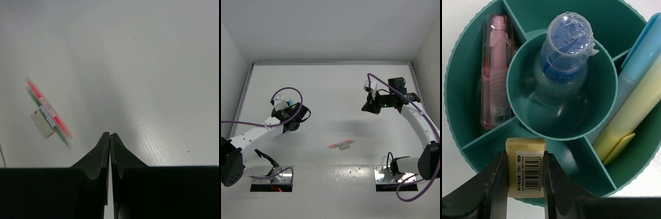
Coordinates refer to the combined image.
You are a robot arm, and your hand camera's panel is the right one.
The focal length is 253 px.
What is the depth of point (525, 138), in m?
0.140
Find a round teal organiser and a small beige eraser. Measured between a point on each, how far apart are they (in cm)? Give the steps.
Round teal organiser: at (654, 134), depth ≈ 16.8 cm
Small beige eraser: at (525, 174), depth ≈ 13.8 cm
Offset across the image ≈ 8.7 cm
Depth offset = 16.8 − 13.8 = 3.0 cm
Straight-line distance = √(offset across the image² + depth offset²) = √(8.7² + 3.0²) = 9.2 cm
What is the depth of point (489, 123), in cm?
18.9
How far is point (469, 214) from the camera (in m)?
0.064
